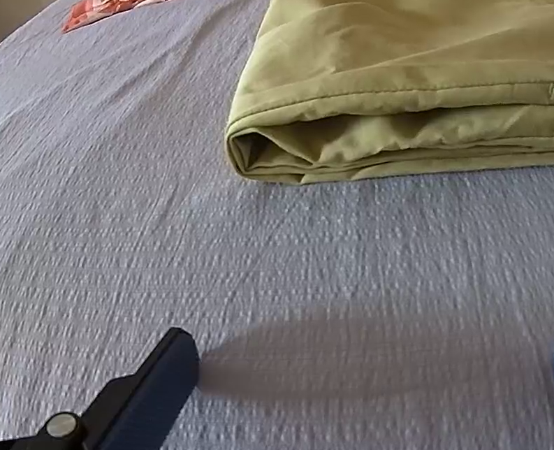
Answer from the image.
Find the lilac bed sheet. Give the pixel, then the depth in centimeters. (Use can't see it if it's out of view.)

(311, 284), 13 cm

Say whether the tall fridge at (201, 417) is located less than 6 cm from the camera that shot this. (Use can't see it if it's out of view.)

can't see it

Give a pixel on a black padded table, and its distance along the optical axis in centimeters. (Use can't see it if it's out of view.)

can't see it

